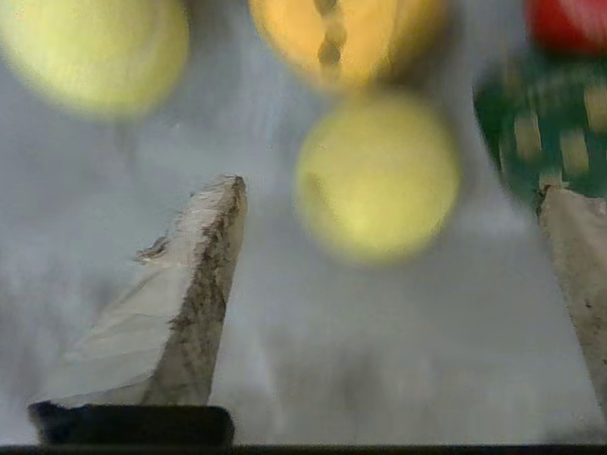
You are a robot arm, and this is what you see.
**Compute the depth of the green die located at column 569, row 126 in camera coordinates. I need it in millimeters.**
The camera is 133 mm from the green die located at column 569, row 126.

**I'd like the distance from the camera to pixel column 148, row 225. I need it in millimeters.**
It's roughly 286 mm from the lens.

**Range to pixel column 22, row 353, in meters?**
0.42 m or so.

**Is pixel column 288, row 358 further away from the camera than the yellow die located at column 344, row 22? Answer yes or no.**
Yes.

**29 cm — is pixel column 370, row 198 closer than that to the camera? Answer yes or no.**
Yes.

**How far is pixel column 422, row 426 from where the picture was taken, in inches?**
Depth: 12 in.

